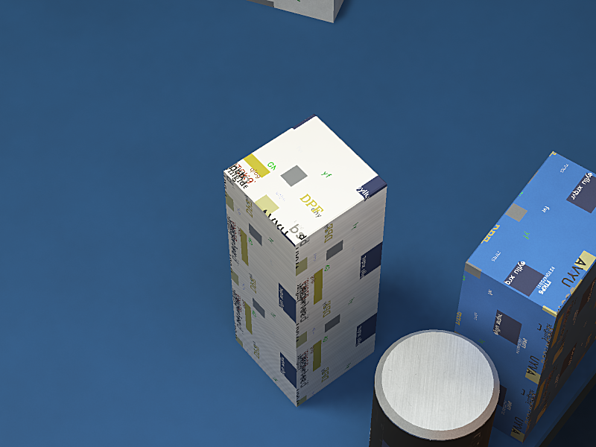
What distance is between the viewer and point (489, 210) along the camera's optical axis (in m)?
1.08

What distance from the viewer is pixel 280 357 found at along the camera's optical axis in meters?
0.96

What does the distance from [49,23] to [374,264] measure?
408 millimetres

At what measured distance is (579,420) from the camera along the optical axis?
1908 millimetres

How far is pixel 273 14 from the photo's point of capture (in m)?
1.19

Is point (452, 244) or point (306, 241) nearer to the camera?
point (306, 241)

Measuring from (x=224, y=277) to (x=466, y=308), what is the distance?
217 millimetres

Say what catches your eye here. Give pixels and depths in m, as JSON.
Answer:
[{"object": "box", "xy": [535, 292], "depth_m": 0.848}]

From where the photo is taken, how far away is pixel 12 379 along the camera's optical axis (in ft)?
3.29

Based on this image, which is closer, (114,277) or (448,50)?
(114,277)

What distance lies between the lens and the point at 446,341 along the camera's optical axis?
89.2 centimetres

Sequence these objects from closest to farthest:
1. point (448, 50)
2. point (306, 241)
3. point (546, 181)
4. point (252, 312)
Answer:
point (306, 241) < point (546, 181) < point (252, 312) < point (448, 50)

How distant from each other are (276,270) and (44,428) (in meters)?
0.21

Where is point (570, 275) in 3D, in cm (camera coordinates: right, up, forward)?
(15.6, -3.0, 85.5)

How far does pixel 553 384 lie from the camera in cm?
96.2

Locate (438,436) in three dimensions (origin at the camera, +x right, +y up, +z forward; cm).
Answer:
(8.1, -12.3, 85.9)

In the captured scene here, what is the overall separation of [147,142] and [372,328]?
24.7 centimetres

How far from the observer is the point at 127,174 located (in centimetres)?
110.1
